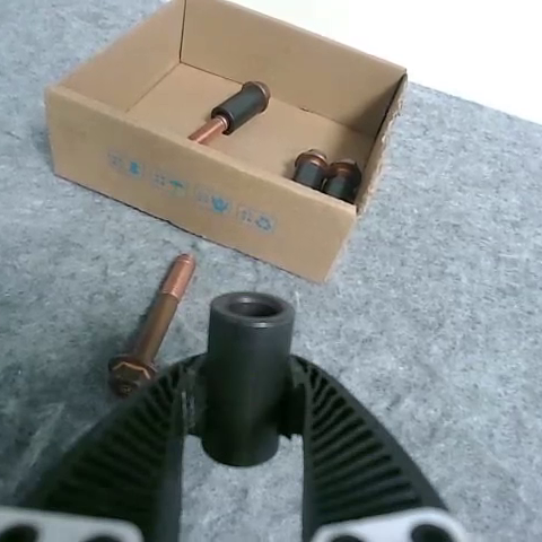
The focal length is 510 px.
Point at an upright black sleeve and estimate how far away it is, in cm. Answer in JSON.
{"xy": [246, 361], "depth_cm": 11.0}
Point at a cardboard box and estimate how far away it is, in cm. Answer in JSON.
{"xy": [203, 191], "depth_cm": 23.6}
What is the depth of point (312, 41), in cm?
32.2
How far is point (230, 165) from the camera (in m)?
0.221
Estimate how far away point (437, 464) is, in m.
0.206
